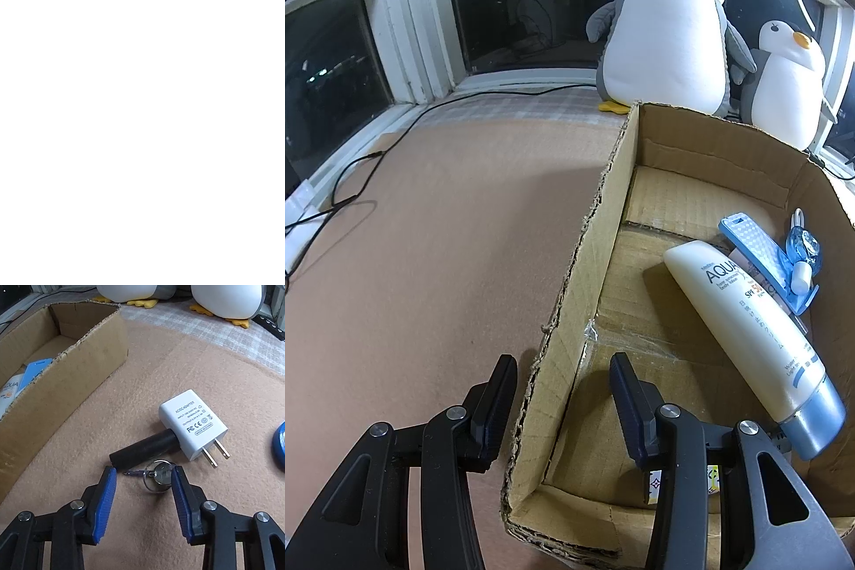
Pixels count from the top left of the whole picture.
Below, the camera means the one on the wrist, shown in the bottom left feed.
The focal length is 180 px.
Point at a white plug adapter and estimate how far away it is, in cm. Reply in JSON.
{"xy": [192, 423], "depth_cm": 12.8}
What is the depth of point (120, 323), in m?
0.151
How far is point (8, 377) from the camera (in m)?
0.213
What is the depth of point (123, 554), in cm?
10.6
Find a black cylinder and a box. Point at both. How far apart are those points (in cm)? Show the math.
Black cylinder: pixel (145, 449), depth ~ 13.1 cm
Box: pixel (49, 403), depth ~ 13.1 cm
Offset across the image ~ 8.5 cm
Depth offset = 13.1 - 13.1 = 0.0 cm
Straight-line distance = sqrt(offset across the image**2 + depth offset**2) = sqrt(8.5**2 + 0.0**2) = 8.5 cm
